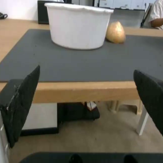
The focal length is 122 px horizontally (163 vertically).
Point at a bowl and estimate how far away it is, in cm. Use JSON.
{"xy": [78, 26], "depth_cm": 34.3}
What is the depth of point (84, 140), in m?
1.09
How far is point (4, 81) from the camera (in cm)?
22.2
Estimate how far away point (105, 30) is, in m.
0.40
